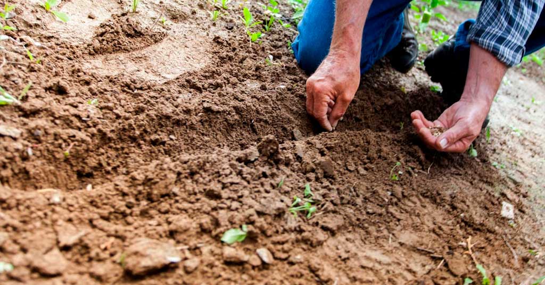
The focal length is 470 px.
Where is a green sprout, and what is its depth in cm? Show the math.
Position in the image: (305, 202)
Endpoints: (296, 216), (310, 183)
Apparent size = sqrt((310 - 296)**2 + (216 - 183)**2) = 36 px
Actual size ~ 6.5 cm
Distance = focal length * actual size / apparent size = 470 * 6.5 / 36 = 84.9 cm
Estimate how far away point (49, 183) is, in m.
0.83
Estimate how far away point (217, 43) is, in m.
1.23
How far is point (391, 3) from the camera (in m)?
1.26
